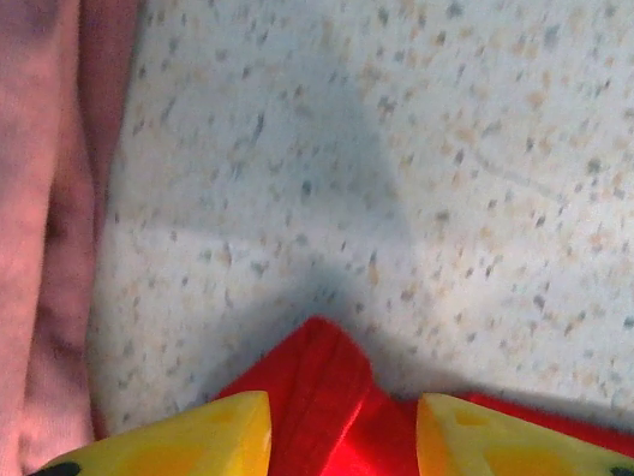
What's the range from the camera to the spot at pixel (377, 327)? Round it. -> From where the picture was taken, the spot at pixel (377, 327) is about 0.13 meters away.
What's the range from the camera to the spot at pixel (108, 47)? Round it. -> From where the picture was taken, the spot at pixel (108, 47) is about 0.11 meters away.
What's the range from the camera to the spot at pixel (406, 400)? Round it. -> From where the picture was taken, the spot at pixel (406, 400) is about 0.13 meters away.
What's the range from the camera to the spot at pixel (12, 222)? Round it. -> From where the picture was taken, the spot at pixel (12, 222) is about 0.10 meters away.
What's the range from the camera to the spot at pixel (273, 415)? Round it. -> From where the picture was taken, the spot at pixel (273, 415) is about 0.11 meters away.
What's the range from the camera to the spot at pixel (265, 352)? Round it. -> From where the picture was taken, the spot at pixel (265, 352) is about 0.13 meters away.
